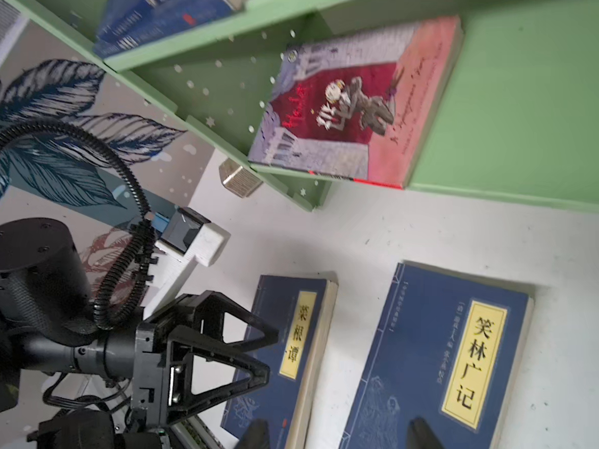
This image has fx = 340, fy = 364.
If the yellow label @ [479, 341] were slid left in the camera's view with the gripper held still, would the two get closer?
Yes
Would a sideways shift to the camera's right take the gripper toward or away from the yellow label @ [479, 341]?
Toward
To push the shelved navy book @ [442, 363] aside, should the gripper travel along the right or left part of the frame?
Right
If the shelved navy book @ [442, 363] were slid sideways to the farther side edge of the photo, which edge would it reach, right or left?
Left
